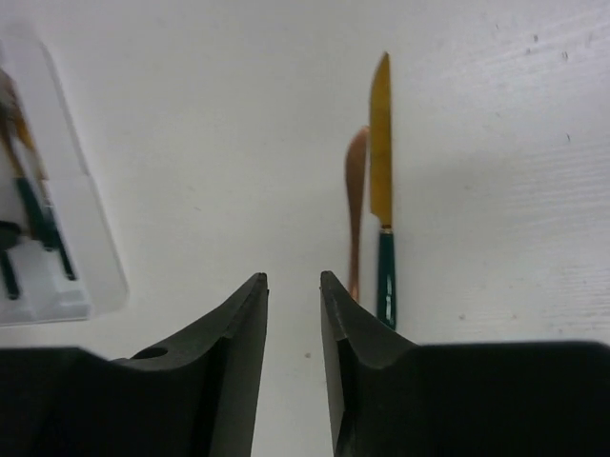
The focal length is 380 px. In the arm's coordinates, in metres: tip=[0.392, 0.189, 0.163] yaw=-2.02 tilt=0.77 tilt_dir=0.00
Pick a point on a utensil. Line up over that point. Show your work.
Utensil: pixel (379, 113)
Going straight down, the gripper lands at: (372, 224)
Offset right in the picture ≈ 0.005 m
Offset up in the picture ≈ 0.076 m
Picture right, in the arm's axes = (cos(yaw), sin(yaw)) = (cos(-2.02), sin(-2.02)) = (-0.434, -0.901)
Picture up, in the arm's axes = (-sin(yaw), cos(yaw)) = (0.901, -0.434)
Move = offset right * picture right + offset up * picture up = 0.005 * (-0.434, -0.901) + 0.076 * (0.901, -0.434) = (0.066, -0.037) m
Target = tip + move = (0.392, 0.189) + (0.066, -0.037) = (0.458, 0.152) m
Distance to move = sqrt(0.066^2 + (-0.037)^2) = 0.076 m
Lined up to begin with (within 0.02 m)? 0.076 >= 0.02, so no
